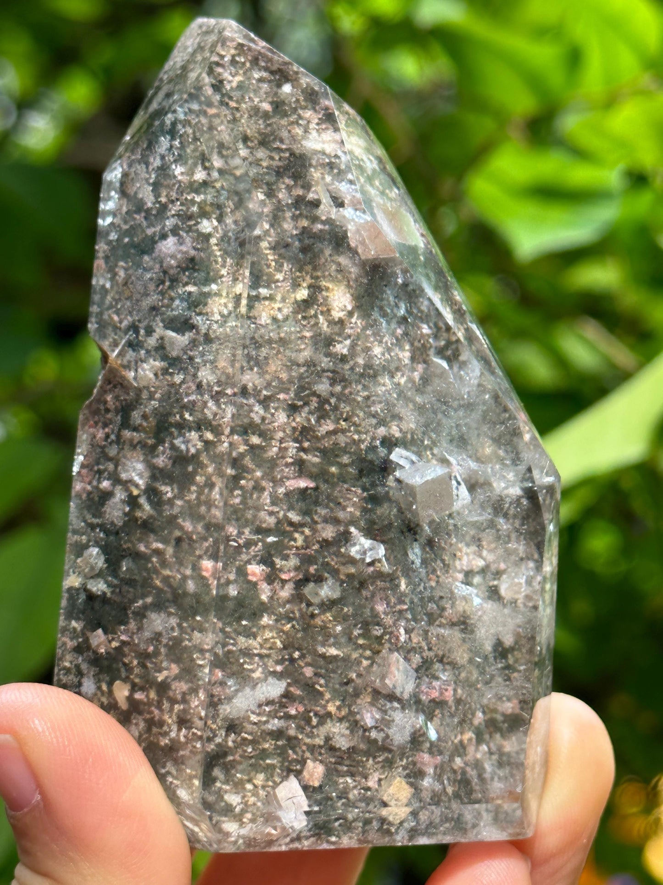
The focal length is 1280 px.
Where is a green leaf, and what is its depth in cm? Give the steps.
Location: (544, 198)
Endpoints: (465, 186), (619, 209)
Span in pixels = √((619 − 465)² + (209 − 186)²) = 156 px
True span ≈ 5.0 cm
Depth = focal length × true span ÷ span in pixels = 1280 × 5.0 ÷ 156 = 41.0 cm
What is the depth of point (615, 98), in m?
0.404
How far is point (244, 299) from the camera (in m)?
0.300
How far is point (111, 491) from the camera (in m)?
0.307
